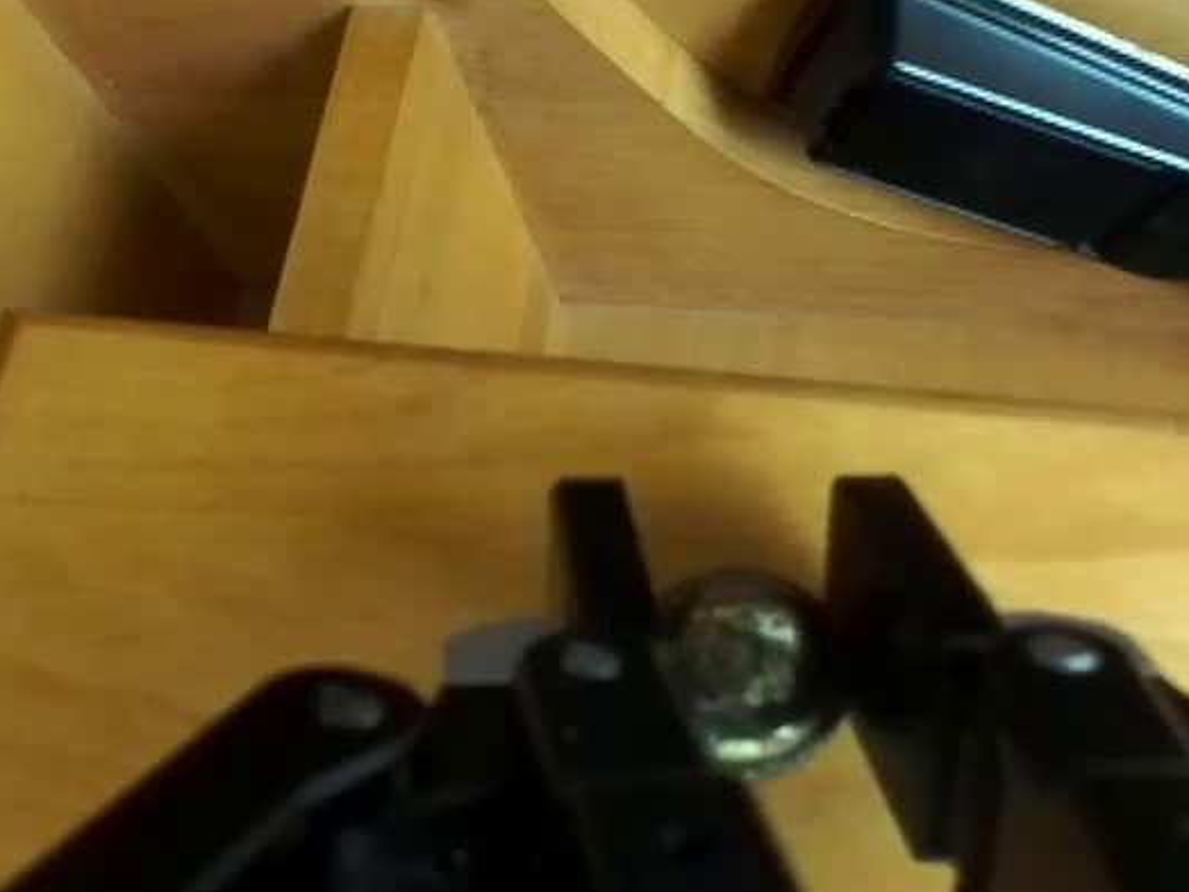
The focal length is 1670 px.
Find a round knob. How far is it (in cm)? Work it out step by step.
Position in the image: (744, 674)
Opposite edges: (720, 572), (772, 775)
Apparent size = √((772 − 720)² + (775 − 572)²) = 210 px
Real size ≈ 2.1 cm
Distance from the camera = focal length × real size ÷ apparent size = 1670 × 2.1 ÷ 210 = 16.7 cm
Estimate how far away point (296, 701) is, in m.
0.12
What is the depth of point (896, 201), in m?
0.39
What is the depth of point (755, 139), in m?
0.39
